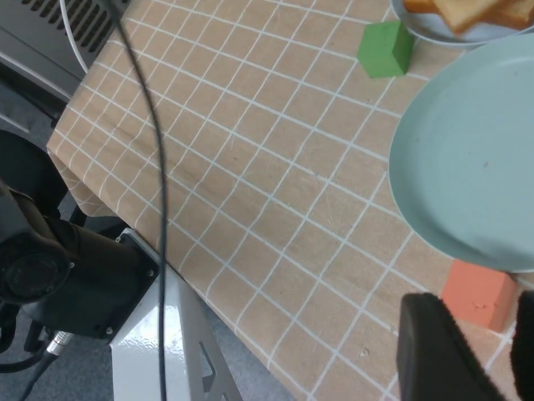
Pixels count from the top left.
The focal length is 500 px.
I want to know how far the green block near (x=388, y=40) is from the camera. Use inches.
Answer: ~17.2 in
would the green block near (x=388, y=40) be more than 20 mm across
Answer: Yes
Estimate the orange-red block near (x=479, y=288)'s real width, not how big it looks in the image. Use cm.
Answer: ~4.4 cm
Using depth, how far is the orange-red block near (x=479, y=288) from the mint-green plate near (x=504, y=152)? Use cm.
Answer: ~11.6 cm
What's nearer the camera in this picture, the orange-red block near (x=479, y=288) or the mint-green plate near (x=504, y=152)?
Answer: The orange-red block
